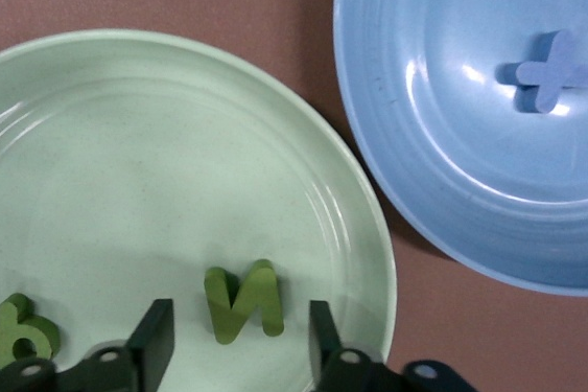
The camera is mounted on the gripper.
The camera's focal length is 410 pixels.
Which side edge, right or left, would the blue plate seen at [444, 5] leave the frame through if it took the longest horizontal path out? Left.
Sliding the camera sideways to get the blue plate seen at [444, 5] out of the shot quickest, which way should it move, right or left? Left.
